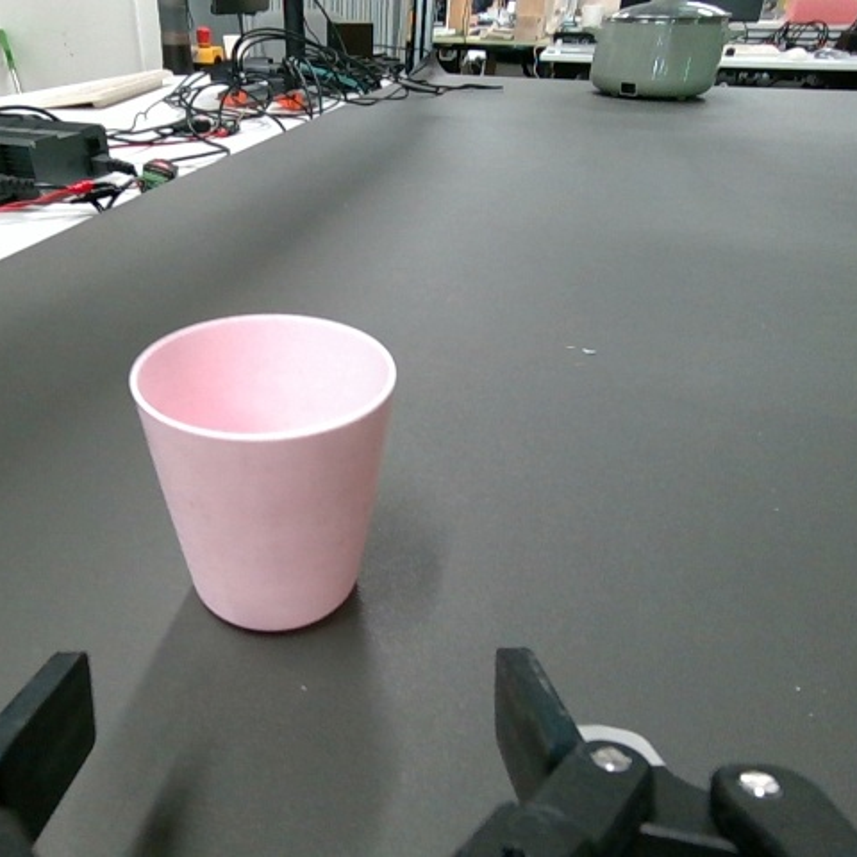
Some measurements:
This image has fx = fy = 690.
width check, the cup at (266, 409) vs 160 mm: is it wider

no

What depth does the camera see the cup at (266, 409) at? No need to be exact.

238 mm

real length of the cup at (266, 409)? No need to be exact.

99 mm

